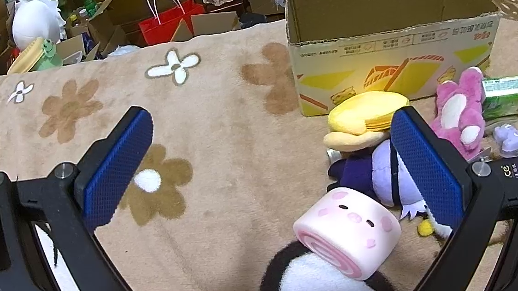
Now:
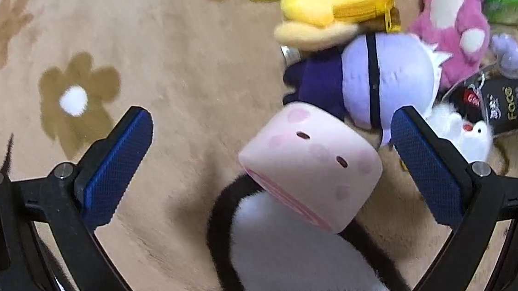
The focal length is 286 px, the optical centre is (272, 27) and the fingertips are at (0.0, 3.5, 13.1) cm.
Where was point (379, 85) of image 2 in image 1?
[397, 172]
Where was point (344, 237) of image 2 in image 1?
[372, 287]
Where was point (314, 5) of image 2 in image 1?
[352, 119]
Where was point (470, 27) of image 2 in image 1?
[468, 125]
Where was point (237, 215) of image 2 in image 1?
[286, 272]
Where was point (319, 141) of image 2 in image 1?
[354, 210]
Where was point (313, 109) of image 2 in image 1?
[351, 191]
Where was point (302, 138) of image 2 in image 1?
[342, 209]
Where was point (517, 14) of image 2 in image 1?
[515, 106]
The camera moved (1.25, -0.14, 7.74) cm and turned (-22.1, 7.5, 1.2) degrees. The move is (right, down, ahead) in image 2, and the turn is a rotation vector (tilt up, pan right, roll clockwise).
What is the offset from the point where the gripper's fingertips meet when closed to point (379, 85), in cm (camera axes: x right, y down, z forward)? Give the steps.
Match in image 1: (397, 172)
Lens distortion: too large to triangulate
Estimated depth: about 16.0 cm
Right of the camera: about 6.4 cm
Down from the camera: about 3.5 cm
From the fingertips = (right, down, depth) - fingertips = (6.4, 3.5, 16.0) - (0.0, 3.5, 13.1) = (6.4, 0.0, 2.9) cm
Is that point where the fingertips would close? no
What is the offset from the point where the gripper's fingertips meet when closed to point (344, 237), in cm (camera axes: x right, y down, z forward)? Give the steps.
Match in image 1: (372, 287)
Lens distortion: too large to triangulate
Estimated depth: about 14.6 cm
Right of the camera: about 4.8 cm
Down from the camera: about 13.9 cm
From the fingertips = (right, down, depth) - fingertips = (4.8, 13.9, 14.6) - (0.0, 3.5, 13.1) = (4.8, 10.4, 1.5) cm
Is that point where the fingertips would close? no
